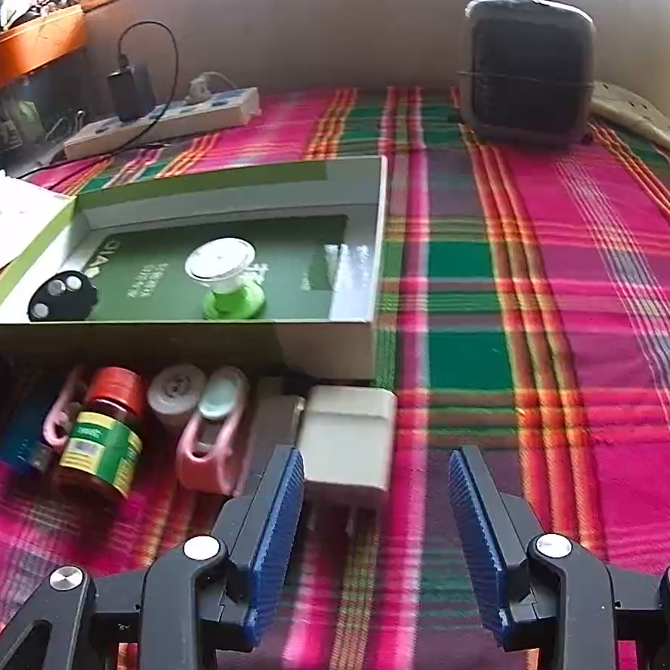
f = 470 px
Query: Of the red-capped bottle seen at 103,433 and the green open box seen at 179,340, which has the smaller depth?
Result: red-capped bottle
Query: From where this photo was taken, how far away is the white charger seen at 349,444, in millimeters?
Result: 158
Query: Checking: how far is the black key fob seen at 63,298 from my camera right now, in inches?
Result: 9.0
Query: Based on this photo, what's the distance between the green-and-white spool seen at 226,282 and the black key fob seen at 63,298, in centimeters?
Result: 11.5
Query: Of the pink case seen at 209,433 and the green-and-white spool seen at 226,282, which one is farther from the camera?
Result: green-and-white spool
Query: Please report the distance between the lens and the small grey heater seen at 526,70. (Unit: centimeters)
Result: 32.8
